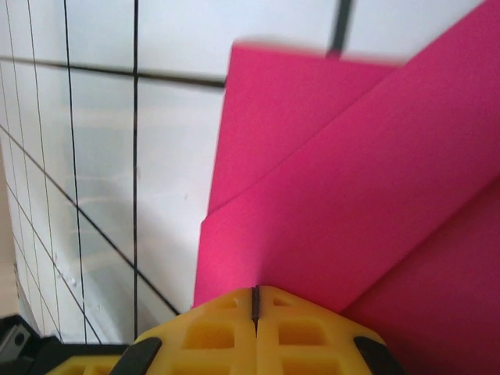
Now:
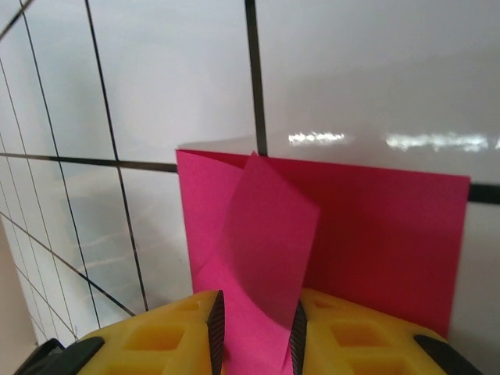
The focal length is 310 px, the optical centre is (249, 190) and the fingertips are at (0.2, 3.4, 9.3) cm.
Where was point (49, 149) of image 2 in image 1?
[60, 51]
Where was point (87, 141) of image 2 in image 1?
[104, 39]
